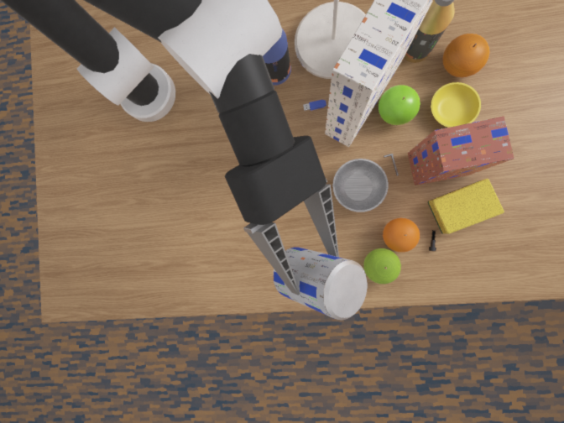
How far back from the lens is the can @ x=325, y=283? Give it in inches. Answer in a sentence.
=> The image puts the can @ x=325, y=283 at a depth of 17.6 inches.
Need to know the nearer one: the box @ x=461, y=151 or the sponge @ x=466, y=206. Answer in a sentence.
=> Comparing the box @ x=461, y=151 with the sponge @ x=466, y=206, the nearer to the camera is the box.
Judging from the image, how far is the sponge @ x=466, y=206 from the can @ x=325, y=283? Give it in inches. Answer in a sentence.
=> In the real scene, the sponge @ x=466, y=206 and the can @ x=325, y=283 are separated by 15.0 inches, point to point.
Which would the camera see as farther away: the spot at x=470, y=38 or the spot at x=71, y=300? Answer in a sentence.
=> Of the spot at x=470, y=38 and the spot at x=71, y=300, the more distant from the viewpoint is the spot at x=71, y=300.
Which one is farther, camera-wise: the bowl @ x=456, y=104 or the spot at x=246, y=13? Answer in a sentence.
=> Of the bowl @ x=456, y=104 and the spot at x=246, y=13, the camera is farther from the bowl @ x=456, y=104.
